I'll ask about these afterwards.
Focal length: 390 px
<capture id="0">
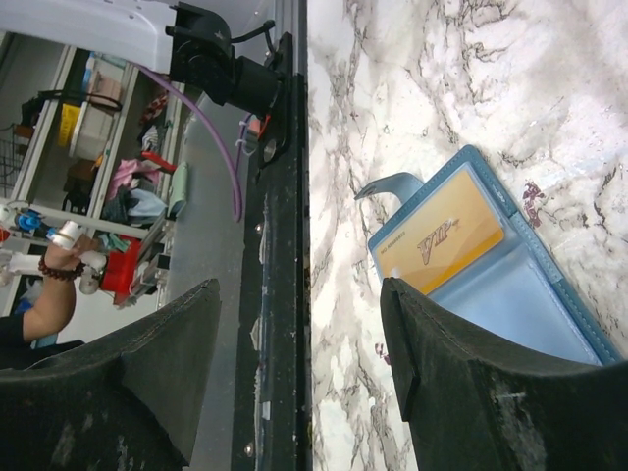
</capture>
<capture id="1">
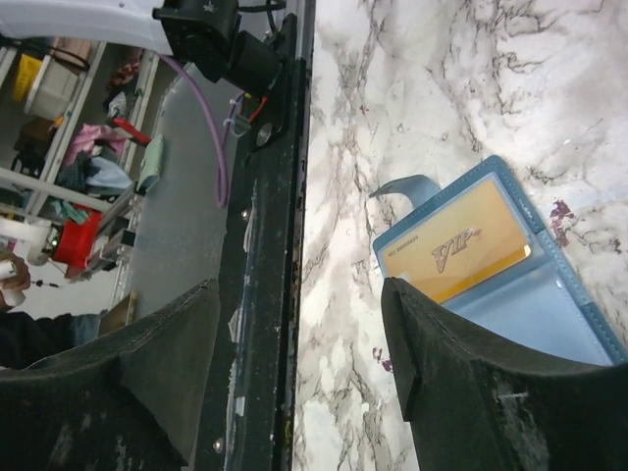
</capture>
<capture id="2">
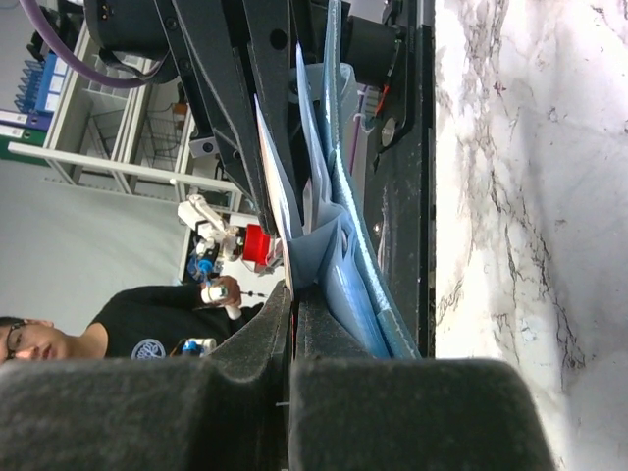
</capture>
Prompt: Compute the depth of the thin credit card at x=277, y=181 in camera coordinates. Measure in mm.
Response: About 136 millimetres.

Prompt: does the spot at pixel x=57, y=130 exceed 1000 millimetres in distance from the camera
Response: Yep.

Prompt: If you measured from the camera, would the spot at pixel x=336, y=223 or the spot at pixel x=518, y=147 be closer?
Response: The spot at pixel x=336, y=223.

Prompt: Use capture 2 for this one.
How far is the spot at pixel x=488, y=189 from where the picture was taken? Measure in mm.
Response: About 244 millimetres.

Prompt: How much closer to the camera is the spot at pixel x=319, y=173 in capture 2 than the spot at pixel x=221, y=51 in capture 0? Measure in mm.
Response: 296 millimetres.

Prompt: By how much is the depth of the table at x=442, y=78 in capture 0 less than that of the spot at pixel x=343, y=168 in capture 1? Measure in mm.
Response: 70 millimetres.

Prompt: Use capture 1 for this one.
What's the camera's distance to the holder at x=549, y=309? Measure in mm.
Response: About 183 millimetres.

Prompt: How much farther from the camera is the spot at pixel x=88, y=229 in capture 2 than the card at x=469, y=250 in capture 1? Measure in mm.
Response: 2233 millimetres.

